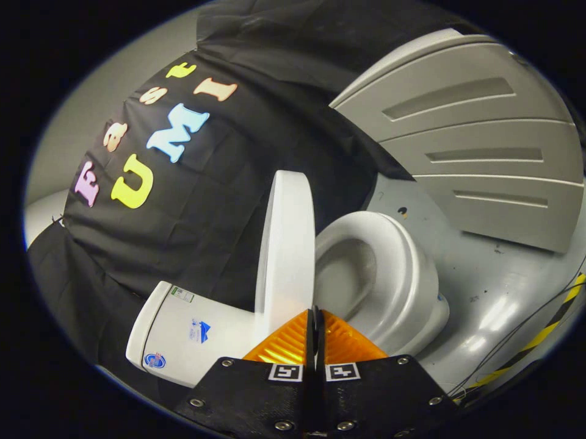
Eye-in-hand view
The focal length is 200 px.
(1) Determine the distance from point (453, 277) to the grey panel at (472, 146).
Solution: 58.0 cm
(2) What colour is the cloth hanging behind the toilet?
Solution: Black
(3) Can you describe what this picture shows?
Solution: A wide-angle view over a gripper with orange fingers shows a white toilet with its lid up, a black cloth backdrop with colourful letters on it, and a pale grey drawer-like unit.
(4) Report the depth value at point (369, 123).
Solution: 28.1 cm
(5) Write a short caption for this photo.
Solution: Robot gripper facing a white toilet
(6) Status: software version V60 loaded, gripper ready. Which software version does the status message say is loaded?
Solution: The status message says software version V60 is loaded.
